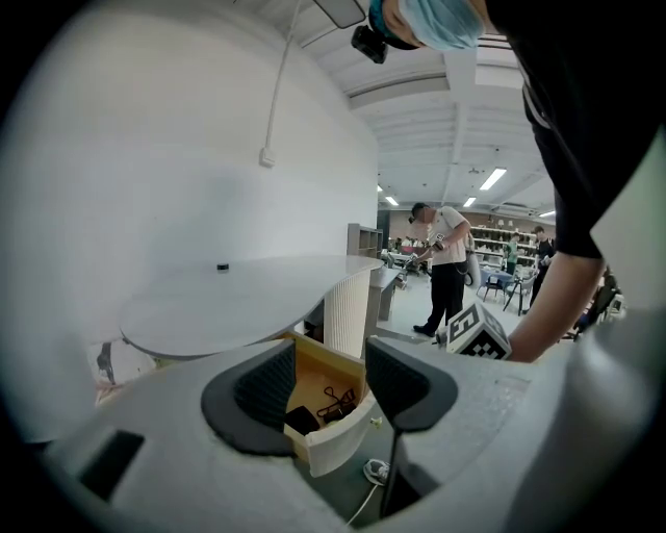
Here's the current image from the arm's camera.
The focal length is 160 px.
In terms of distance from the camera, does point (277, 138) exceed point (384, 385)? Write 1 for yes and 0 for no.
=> 1
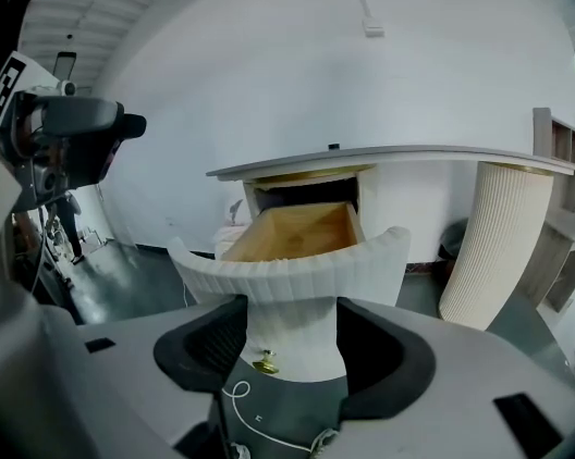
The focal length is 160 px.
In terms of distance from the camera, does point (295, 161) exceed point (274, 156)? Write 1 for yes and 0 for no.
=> 0
